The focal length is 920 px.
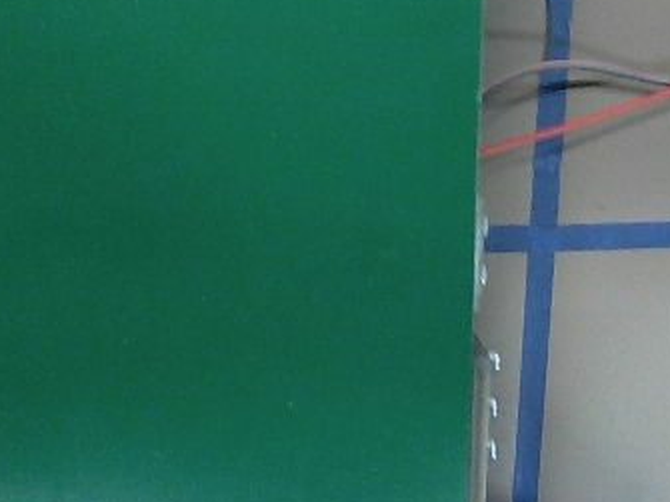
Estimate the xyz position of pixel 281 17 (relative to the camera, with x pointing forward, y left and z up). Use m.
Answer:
(0.230, 0.013, 0.056)

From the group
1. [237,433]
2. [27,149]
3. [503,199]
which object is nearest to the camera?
[27,149]

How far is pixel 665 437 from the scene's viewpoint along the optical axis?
13.41 inches

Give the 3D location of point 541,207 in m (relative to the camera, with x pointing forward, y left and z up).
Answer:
(0.317, -0.071, 0.015)

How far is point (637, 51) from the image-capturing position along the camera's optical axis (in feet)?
1.003

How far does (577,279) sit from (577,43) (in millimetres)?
81

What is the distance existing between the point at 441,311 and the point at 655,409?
135 millimetres

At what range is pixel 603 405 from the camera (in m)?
0.336

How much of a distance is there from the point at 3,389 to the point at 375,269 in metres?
0.101

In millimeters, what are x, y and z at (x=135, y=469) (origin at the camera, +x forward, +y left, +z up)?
(255, 54, -59)

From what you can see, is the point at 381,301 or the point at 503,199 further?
the point at 503,199

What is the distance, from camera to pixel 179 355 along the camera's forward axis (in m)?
0.248

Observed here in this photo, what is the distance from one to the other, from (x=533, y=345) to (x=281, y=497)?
11.6cm

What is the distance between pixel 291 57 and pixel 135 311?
7.6cm

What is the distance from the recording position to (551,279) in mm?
323

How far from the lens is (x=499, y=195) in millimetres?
315

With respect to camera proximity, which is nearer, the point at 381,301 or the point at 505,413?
the point at 381,301

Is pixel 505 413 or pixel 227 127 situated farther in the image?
pixel 505 413

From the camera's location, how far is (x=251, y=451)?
0.256 metres

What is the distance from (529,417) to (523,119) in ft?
0.359

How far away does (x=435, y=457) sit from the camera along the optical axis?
25.9cm

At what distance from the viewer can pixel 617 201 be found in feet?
1.041

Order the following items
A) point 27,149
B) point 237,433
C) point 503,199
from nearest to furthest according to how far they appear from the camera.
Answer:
point 27,149
point 237,433
point 503,199
